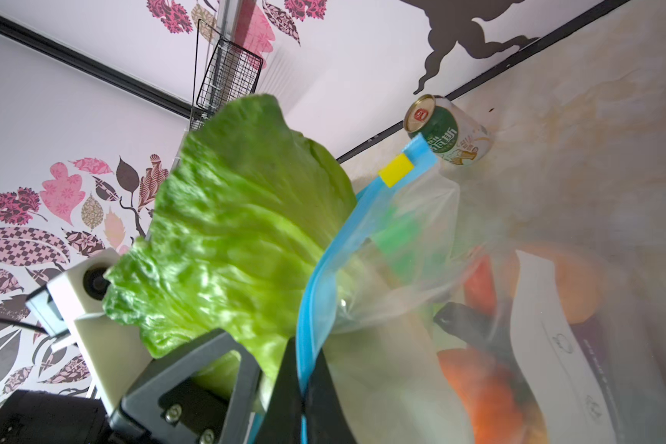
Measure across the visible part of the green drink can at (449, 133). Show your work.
Actual span ~ 12.2 cm
Edge pixels: (411, 105), (481, 157)
Span in pixels = sqrt((481 - 411)**2 + (157 - 105)**2) = 87 px
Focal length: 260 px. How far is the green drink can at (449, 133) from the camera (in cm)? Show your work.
Depth = focal length * actual span / span in pixels = 260 * 12.2 / 87 = 36.5 cm
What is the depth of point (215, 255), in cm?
10.2
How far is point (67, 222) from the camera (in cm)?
64.7
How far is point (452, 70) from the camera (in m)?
0.471
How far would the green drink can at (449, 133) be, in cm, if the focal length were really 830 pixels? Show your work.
Depth = focal length * actual span / span in pixels = 830 * 12.2 / 87 = 116.4 cm
